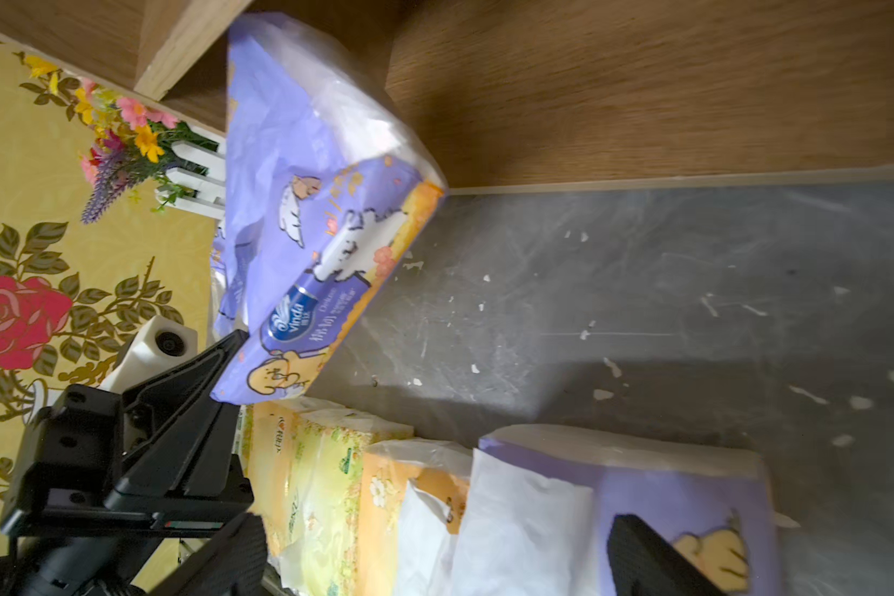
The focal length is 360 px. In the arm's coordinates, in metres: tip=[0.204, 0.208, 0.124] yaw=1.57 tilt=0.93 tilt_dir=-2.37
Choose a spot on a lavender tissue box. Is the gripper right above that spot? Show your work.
Lavender tissue box: pixel (315, 225)
Where the gripper would land: (527, 493)
Gap right in the image ≈ -0.048 m
Gap up in the image ≈ 0.088 m
Image right, in the arm's axes = (cos(yaw), sin(yaw)) = (cos(1.57), sin(1.57)) = (0.001, 1.000)
Image up, in the arm's axes = (-sin(yaw), cos(yaw)) = (-1.000, 0.001)
Move = gap right * image right + gap up * image up = -0.048 * (0.001, 1.000) + 0.088 * (-1.000, 0.001) = (-0.088, -0.048) m
New position = tip + move = (0.204, 0.208) + (-0.088, -0.048) = (0.116, 0.160) m
Distance to move = sqrt((-0.088)^2 + (-0.048)^2) = 0.100 m
Lined up (within 0.02 m)? 0.100 >= 0.02, so no
